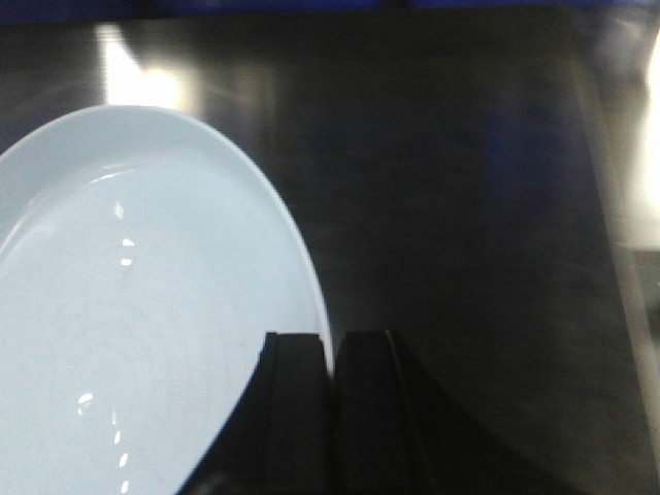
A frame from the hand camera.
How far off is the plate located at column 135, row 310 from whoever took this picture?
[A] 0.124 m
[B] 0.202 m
B
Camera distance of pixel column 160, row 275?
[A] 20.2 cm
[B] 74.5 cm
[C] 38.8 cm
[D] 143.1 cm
A
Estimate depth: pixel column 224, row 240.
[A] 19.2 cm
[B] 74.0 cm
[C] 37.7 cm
A
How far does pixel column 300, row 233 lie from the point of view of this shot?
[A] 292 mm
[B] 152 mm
A
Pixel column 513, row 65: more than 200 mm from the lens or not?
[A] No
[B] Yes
B
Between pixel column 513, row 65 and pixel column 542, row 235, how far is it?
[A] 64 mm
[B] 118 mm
B
